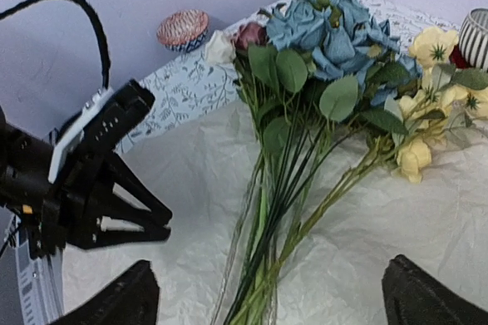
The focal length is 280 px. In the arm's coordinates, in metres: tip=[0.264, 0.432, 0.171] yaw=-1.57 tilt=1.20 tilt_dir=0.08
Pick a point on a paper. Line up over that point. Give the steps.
Paper: pixel (460, 224)
Spot straight below the gripper: (313, 314)
Offset right in the image ≈ 0.154 m
Offset up in the image ≈ 0.057 m
Image right, in the arm's axes = (cos(yaw), sin(yaw)) = (cos(-1.57), sin(-1.57)) = (0.001, -1.000)
Image up, in the arm's axes = (-sin(yaw), cos(yaw)) = (1.000, 0.001)
Move = offset right × image right + offset up × image up = 0.154 × (0.001, -1.000) + 0.057 × (1.000, 0.001) = (0.057, -0.154) m
New position = tip + move = (0.264, 0.432) + (0.057, -0.154) = (0.321, 0.278) m
Distance to move = √(0.057² + (-0.154)²) = 0.164 m
Lined up to begin with (within 0.02 m)? 0.164 ≥ 0.02, so no
